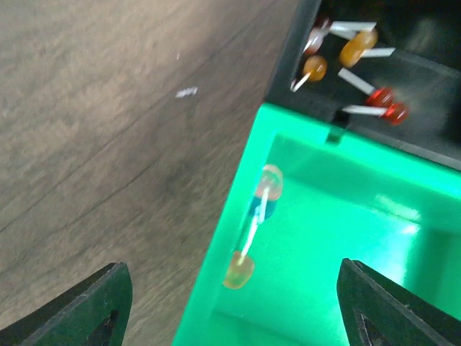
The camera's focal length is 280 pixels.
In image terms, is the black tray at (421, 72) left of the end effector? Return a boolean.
false

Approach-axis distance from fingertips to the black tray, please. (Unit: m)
0.154 metres

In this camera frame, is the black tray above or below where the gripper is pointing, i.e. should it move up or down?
up

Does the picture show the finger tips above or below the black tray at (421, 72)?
below

